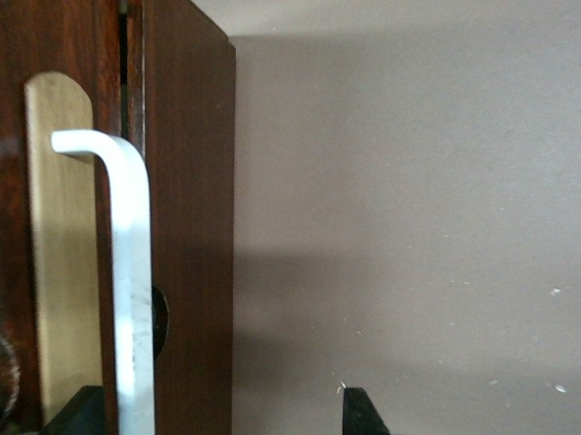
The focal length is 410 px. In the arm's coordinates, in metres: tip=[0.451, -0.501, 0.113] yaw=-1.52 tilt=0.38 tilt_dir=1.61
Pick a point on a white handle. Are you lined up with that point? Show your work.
White handle: at (127, 174)
Spot straight below the gripper: (303, 328)
Error right in the image ≈ -0.017 m
Error up in the image ≈ 0.091 m
Image right, in the arm's axes = (cos(yaw), sin(yaw)) = (cos(-1.52), sin(-1.52)) = (0.051, -0.999)
Image up, in the arm's axes = (-sin(yaw), cos(yaw)) = (0.999, 0.051)
Move = error right · image right + error up · image up = -0.017 · (0.051, -0.999) + 0.091 · (0.999, 0.051) = (0.090, 0.022) m
Goal = tip + move = (0.451, -0.501) + (0.090, 0.022) = (0.541, -0.479) m
Distance to move = √(0.090² + 0.022²) = 0.093 m
Lined up (within 0.02 m)? 0.093 ≥ 0.02, so no
